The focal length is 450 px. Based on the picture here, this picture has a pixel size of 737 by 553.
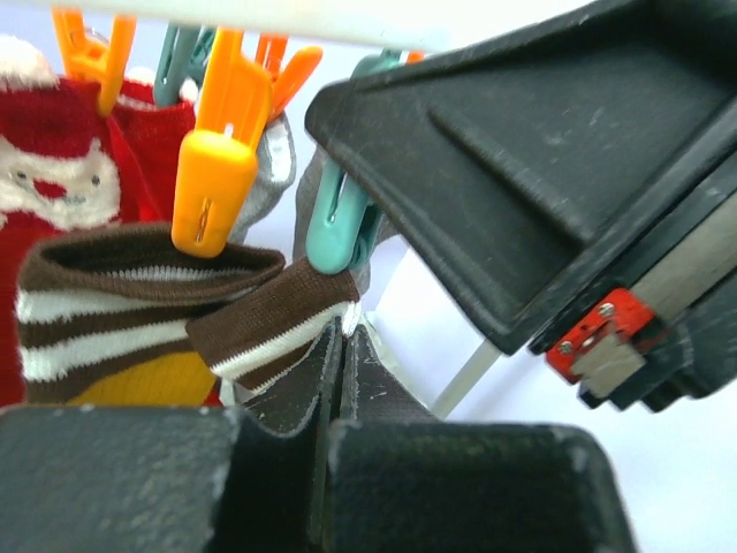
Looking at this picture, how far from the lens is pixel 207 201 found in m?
0.120

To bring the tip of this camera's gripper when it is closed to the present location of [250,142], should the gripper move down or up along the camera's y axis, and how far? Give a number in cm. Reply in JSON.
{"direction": "up", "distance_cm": 5.4}

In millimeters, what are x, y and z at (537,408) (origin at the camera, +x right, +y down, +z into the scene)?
(231, 175, 608)

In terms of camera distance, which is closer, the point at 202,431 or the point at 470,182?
the point at 202,431

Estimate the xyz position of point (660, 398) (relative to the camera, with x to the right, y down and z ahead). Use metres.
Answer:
(0.049, 0.020, 0.074)

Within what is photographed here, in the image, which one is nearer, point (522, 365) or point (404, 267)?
point (522, 365)

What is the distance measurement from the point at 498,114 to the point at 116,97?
0.603 ft

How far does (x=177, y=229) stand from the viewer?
0.417 feet

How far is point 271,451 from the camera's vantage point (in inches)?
1.68

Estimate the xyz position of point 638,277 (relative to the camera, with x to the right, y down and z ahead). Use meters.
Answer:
(0.046, 0.000, 0.075)

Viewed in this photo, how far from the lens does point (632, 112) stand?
3.05 inches

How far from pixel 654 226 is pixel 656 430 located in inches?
21.15

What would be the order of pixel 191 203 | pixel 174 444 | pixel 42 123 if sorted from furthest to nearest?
pixel 42 123, pixel 191 203, pixel 174 444

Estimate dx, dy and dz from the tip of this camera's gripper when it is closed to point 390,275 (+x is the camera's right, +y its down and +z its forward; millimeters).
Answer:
(49, -24, 655)

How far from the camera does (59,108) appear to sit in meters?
0.186

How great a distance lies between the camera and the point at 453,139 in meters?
0.096

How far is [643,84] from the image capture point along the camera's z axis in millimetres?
77

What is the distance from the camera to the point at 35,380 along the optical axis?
0.135 metres

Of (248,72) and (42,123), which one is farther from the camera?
(42,123)

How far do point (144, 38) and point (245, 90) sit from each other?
1.125ft

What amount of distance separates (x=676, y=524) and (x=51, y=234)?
63.6 centimetres

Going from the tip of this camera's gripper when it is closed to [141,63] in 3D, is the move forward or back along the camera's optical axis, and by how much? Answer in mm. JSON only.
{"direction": "forward", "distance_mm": 231}

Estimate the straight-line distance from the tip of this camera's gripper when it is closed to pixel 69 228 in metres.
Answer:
0.150

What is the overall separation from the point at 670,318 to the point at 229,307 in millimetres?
125

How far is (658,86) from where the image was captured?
7.6cm

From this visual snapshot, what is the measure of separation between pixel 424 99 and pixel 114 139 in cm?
17.1

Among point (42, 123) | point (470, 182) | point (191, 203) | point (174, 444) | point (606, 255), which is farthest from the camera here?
point (42, 123)
